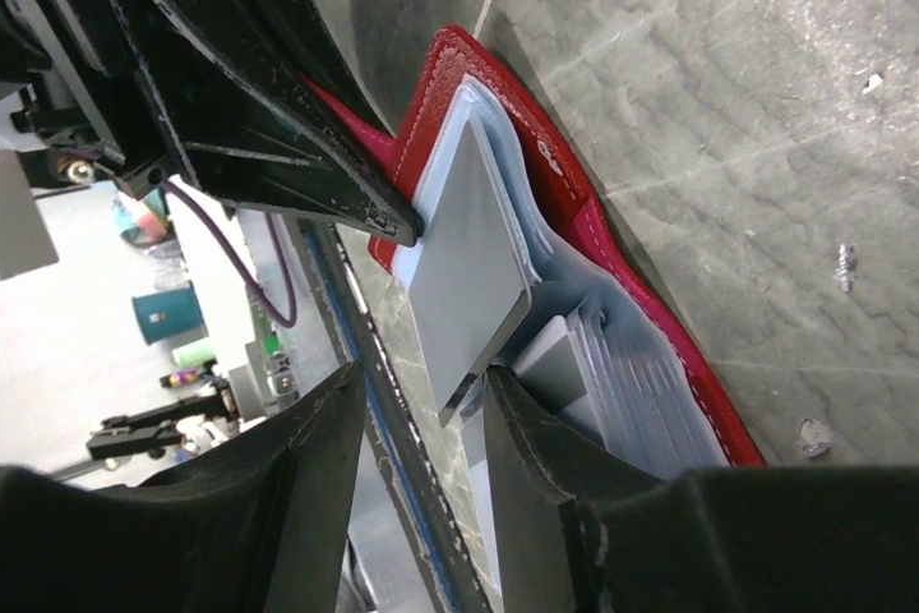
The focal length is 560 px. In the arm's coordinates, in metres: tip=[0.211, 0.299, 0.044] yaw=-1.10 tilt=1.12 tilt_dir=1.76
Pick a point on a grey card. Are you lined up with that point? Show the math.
Grey card: at (469, 256)
Where the gripper would land, going straight down: (462, 360)
Offset right in the image ≈ -0.009 m
Offset up in the image ≈ 0.027 m
Image right, in the arm's axes = (cos(yaw), sin(yaw)) = (cos(-1.10), sin(-1.10)) = (0.454, -0.891)
Image up, in the arm's axes = (-sin(yaw), cos(yaw)) = (0.891, 0.454)
Move = offset right × image right + offset up × image up = -0.009 × (0.454, -0.891) + 0.027 × (0.891, 0.454) = (0.020, 0.020) m
New position = tip + move = (0.211, 0.299) + (0.020, 0.020) = (0.231, 0.319) m
Distance to move = √(0.020² + 0.020²) = 0.028 m
Lined up (within 0.02 m)? 0.028 ≥ 0.02, so no
